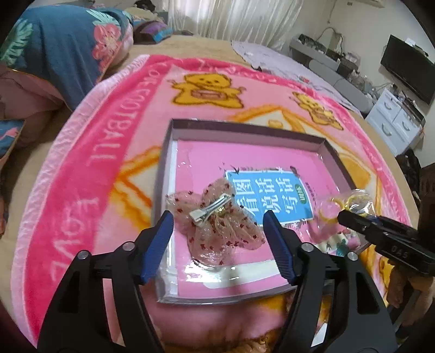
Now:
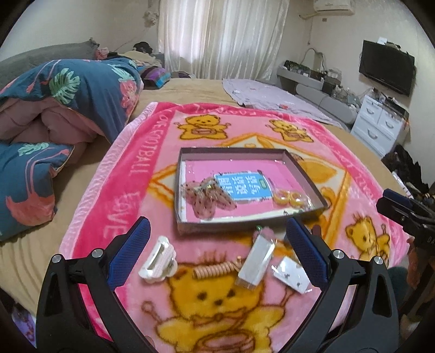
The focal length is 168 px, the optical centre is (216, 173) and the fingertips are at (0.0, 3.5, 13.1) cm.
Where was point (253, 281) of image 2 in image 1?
out of view
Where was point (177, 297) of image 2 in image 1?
out of view
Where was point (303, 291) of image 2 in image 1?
out of view
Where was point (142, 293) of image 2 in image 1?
out of view
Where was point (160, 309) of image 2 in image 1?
out of view
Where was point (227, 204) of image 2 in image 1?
[250, 239]
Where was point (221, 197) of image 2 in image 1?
[241, 229]
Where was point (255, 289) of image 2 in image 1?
out of view
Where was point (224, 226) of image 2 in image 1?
[243, 296]
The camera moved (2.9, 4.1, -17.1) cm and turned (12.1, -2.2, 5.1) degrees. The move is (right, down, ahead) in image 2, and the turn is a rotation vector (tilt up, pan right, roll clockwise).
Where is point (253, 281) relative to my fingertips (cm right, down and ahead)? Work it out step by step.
In image 1: out of view, so can't triangulate
Estimated depth ≈ 19.6 cm
Right of the camera ≈ 5.1 cm
Down from the camera ≈ 15.2 cm
Offset = (right, down, depth) - fingertips = (5.1, 15.2, 19.6) - (0.0, 3.5, 13.1) = (5.1, 11.7, 6.5) cm
Between the fingers? no
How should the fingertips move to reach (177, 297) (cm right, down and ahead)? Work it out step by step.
In image 1: out of view, so can't triangulate
Estimated depth ≈ 18.1 cm
Right of the camera ≈ -5.4 cm
Down from the camera ≈ 17.2 cm
Offset = (right, down, depth) - fingertips = (-5.4, 17.2, 18.1) - (0.0, 3.5, 13.1) = (-5.4, 13.7, 5.0) cm
Between the fingers? no
